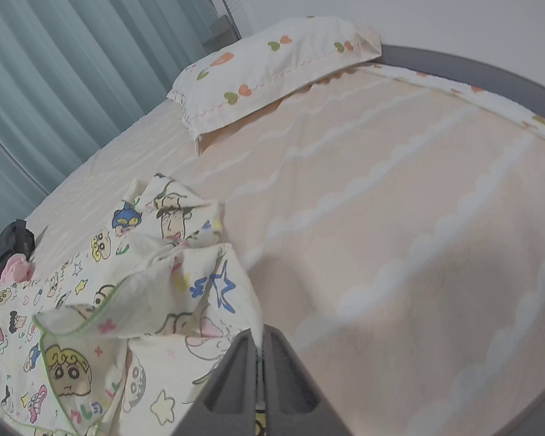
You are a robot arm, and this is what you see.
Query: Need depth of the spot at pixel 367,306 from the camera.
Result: 116 millimeters.
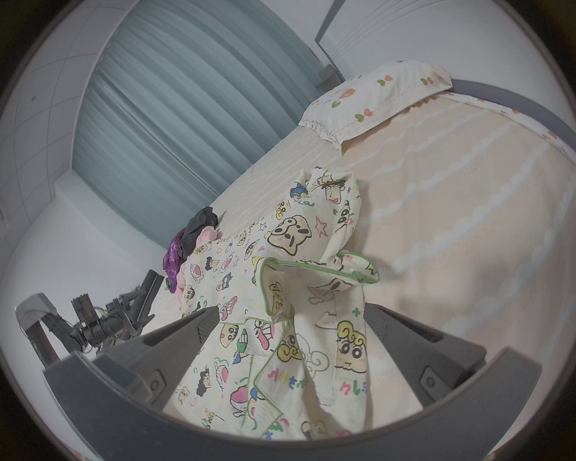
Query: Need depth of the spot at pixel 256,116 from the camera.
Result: 1192 millimeters.
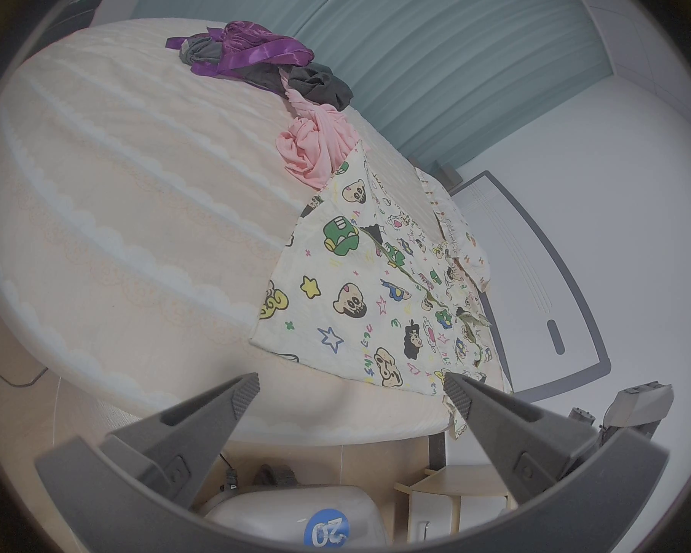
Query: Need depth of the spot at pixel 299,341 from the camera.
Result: 147 millimeters.
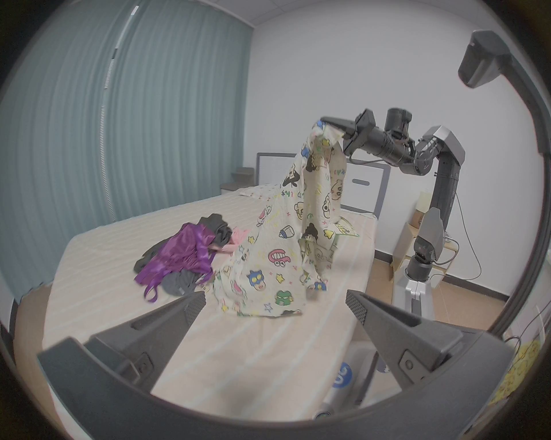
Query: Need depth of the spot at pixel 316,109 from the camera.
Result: 1201 millimeters.
